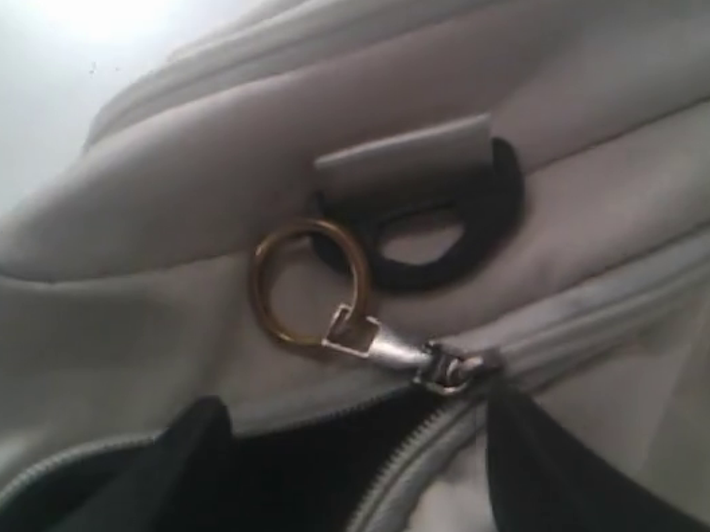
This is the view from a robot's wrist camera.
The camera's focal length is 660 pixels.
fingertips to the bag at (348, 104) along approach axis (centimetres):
5
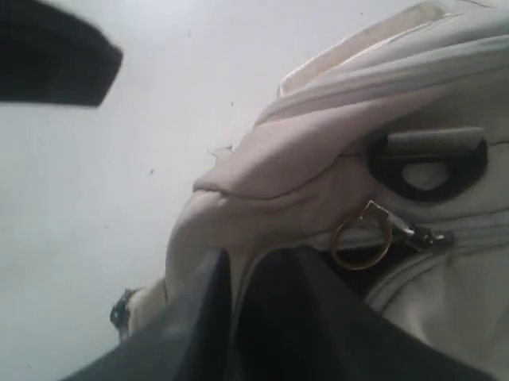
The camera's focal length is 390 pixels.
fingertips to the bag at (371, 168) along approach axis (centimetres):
7
